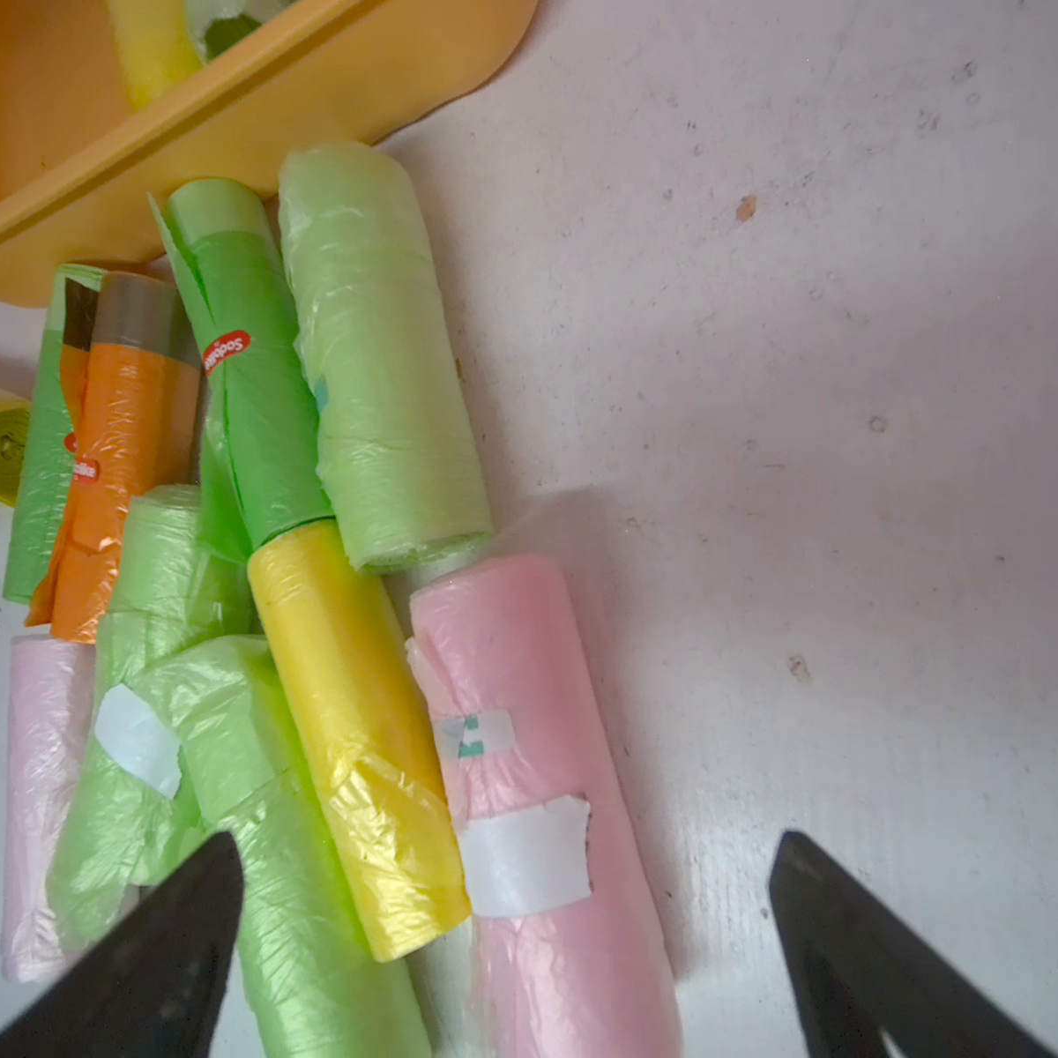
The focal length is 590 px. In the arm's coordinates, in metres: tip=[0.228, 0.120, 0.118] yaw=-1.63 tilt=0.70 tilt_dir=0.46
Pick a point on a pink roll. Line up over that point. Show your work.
Pink roll: at (538, 780)
Going straight down, the gripper lands at: (636, 736)
Error right in the image ≈ -0.020 m
Error up in the image ≈ -0.006 m
Image right, in the arm's axes = (cos(yaw), sin(yaw)) = (cos(-1.63), sin(-1.63)) = (-0.059, -0.998)
Image up, in the arm's axes = (-sin(yaw), cos(yaw)) = (0.998, -0.059)
Move = error right · image right + error up · image up = -0.020 · (-0.059, -0.998) + (-0.006) · (0.998, -0.059) = (-0.005, 0.020) m
New position = tip + move = (0.228, 0.120) + (-0.005, 0.020) = (0.223, 0.140) m
Distance to move = √((-0.005)² + 0.020²) = 0.021 m
Lined up to begin with (within 0.02 m)? 0.021 ≥ 0.02, so no
